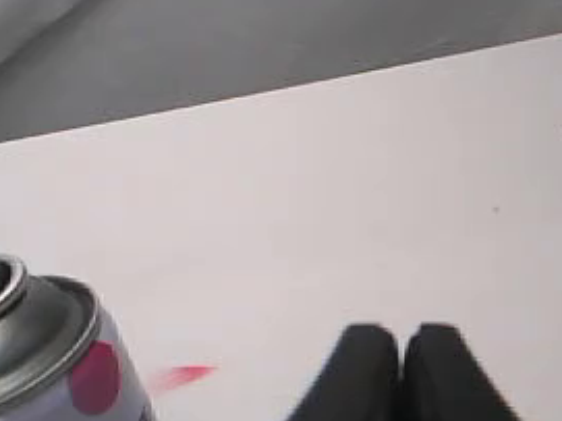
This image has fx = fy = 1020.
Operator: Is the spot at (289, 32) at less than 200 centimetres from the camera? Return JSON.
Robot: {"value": true}
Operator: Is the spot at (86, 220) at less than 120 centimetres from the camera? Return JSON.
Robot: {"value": true}
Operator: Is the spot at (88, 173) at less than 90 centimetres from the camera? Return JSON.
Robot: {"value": true}
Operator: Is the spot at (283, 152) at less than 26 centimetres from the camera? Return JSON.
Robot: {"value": false}
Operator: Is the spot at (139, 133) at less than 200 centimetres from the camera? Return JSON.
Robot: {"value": true}
